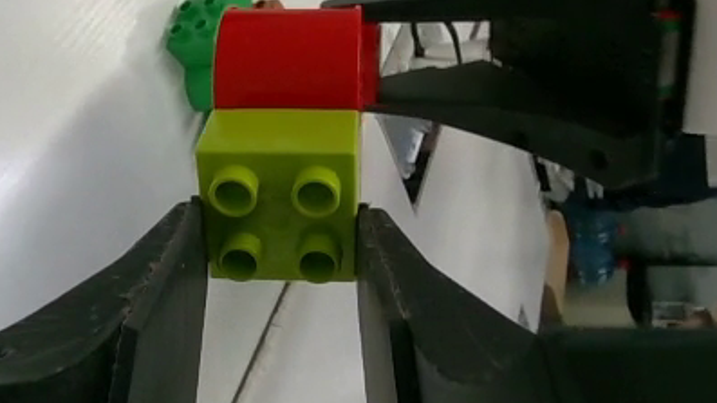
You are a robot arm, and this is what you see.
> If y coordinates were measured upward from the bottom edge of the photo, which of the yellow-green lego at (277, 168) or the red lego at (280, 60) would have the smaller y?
the yellow-green lego
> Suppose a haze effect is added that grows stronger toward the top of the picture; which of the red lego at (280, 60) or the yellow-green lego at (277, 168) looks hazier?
the red lego
